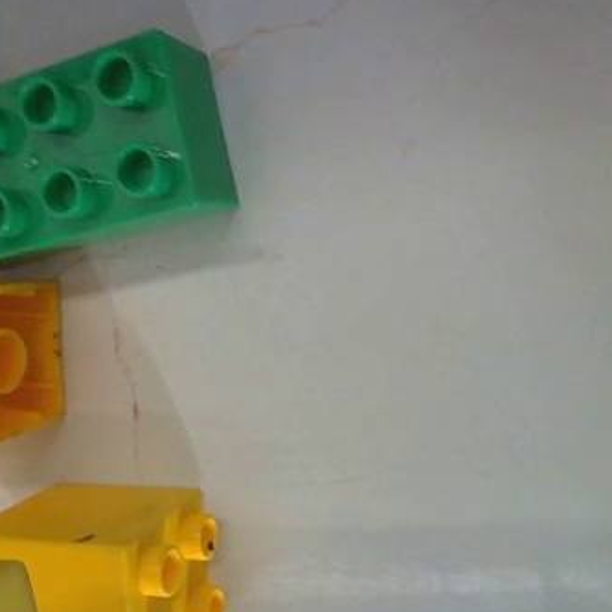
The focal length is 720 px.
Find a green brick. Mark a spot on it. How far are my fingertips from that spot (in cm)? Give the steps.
Where the fingertips would meet: at (339, 600), depth ≈ 9.4 cm
Green brick: at (94, 147), depth ≈ 13.1 cm
Forward = object depth - fingertip depth = 13.1 - 9.4 = 3.7 cm
Right of the fingertips ≈ -4.4 cm
Down from the fingertips ≈ -6.9 cm
Distance = sqrt(forward^2 + right^2 + down^2) = sqrt(3.7^2 + (-4.4)^2 + (-6.9)^2) = 9.0 cm
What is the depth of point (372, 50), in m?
0.133
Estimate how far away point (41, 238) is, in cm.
13.6
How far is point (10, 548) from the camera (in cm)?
13.1
